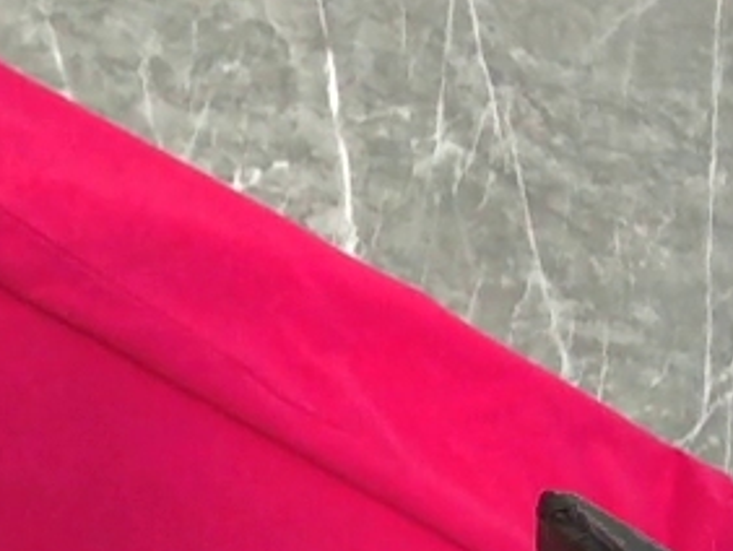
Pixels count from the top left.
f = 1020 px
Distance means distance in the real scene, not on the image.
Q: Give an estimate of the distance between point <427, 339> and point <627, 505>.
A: 13.4 centimeters
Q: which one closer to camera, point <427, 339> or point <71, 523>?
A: point <71, 523>
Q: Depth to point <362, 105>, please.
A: 46.2 centimeters
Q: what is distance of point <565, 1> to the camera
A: 58.2 centimeters
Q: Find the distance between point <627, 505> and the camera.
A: 47.3 centimeters
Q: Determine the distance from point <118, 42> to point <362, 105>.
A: 11.6 centimeters
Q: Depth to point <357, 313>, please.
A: 40.7 centimeters
